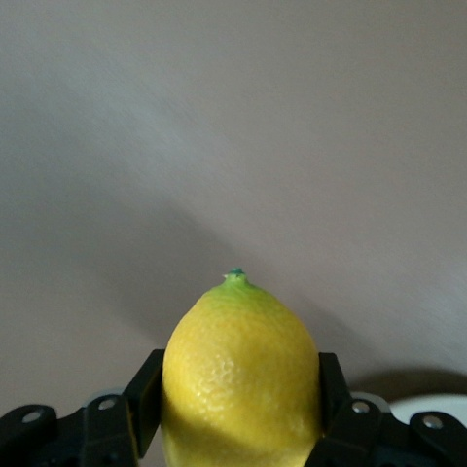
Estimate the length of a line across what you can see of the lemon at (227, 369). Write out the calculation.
Actual size ~ 5.8 cm
Opposite edges: (162, 369), (318, 369)
Size in pixels = 318 - 162 = 156 px
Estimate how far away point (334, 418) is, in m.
0.110
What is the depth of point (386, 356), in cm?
24.1
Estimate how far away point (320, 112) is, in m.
0.239
